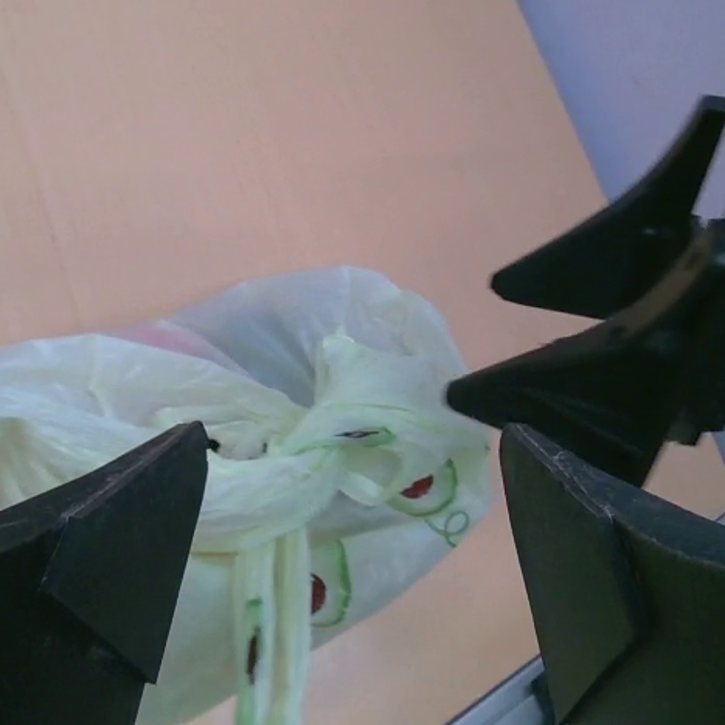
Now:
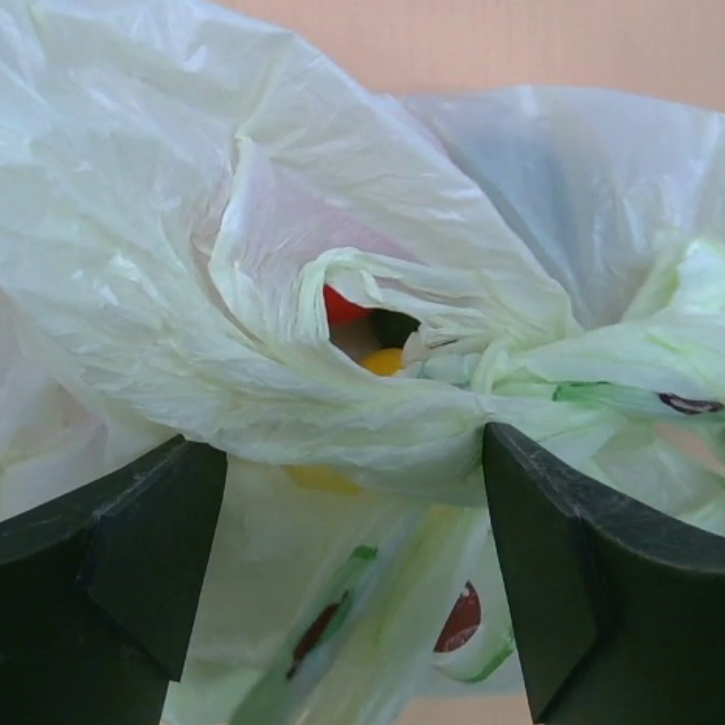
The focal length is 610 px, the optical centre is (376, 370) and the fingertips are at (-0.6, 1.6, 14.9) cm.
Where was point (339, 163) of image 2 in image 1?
[139, 379]
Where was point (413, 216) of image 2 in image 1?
[184, 387]
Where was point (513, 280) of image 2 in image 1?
[253, 398]
